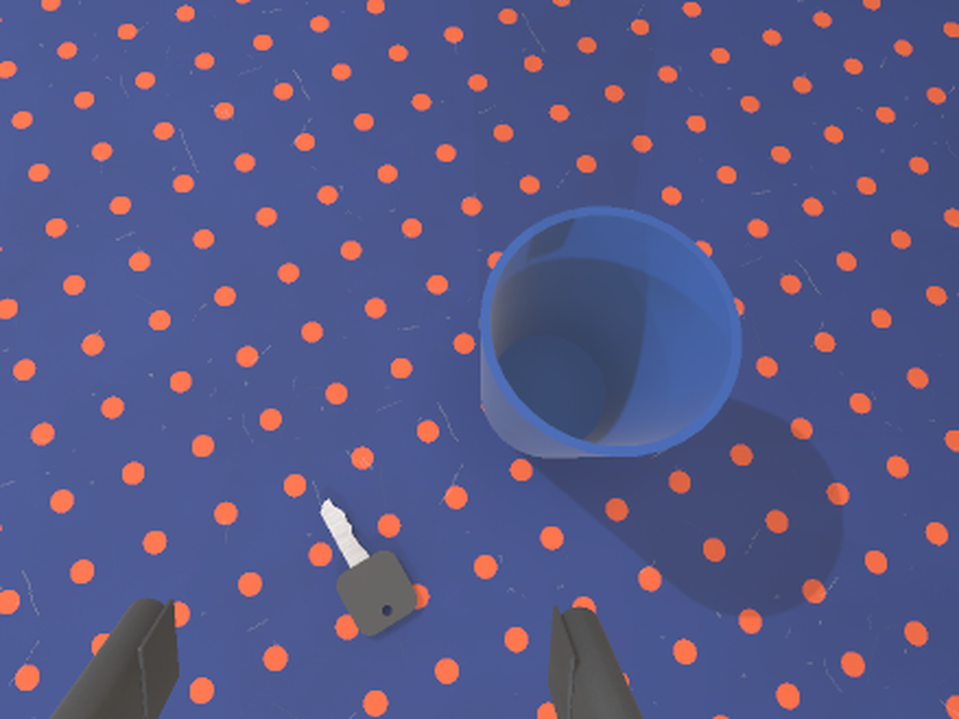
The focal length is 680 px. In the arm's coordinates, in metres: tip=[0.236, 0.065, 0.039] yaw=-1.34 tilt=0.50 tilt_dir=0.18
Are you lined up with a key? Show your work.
Key: pixel (370, 580)
Going straight down, the gripper lands at: (373, 604)
Gap right in the picture ~ -0.002 m
Gap up in the picture ~ 0.009 m
Picture right, in the arm's axes = (cos(yaw), sin(yaw)) = (cos(-1.34), sin(-1.34)) = (0.229, -0.973)
Picture up, in the arm's axes = (-sin(yaw), cos(yaw)) = (0.973, 0.229)
Move = gap right * picture right + gap up * picture up = -0.002 * (0.229, -0.973) + 0.009 * (0.973, 0.229) = (0.008, 0.004) m
New position = tip + move = (0.236, 0.065) + (0.008, 0.004) = (0.244, 0.069) m
Distance to move = sqrt(0.008**2 + 0.004**2) = 0.009 m
Lined up (within 0.02 m)? 0.009 < 0.02, so yes
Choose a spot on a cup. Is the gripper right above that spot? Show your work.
Cup: pixel (606, 337)
Going straight down, the gripper lands at: (373, 604)
Gap right in the picture ~ 0.089 m
Gap up in the picture ~ 0.104 m
Picture right, in the arm's axes = (cos(yaw), sin(yaw)) = (cos(-1.34), sin(-1.34)) = (0.229, -0.973)
Picture up, in the arm's axes = (-sin(yaw), cos(yaw)) = (0.973, 0.229)
Move = gap right * picture right + gap up * picture up = 0.089 * (0.229, -0.973) + 0.104 * (0.973, 0.229) = (0.122, -0.063) m
New position = tip + move = (0.236, 0.065) + (0.122, -0.063) = (0.358, 0.002) m
Distance to move = sqrt(0.122**2 + (-0.063)**2) = 0.137 m
Lined up (within 0.02 m)? 0.137 >= 0.02, so no
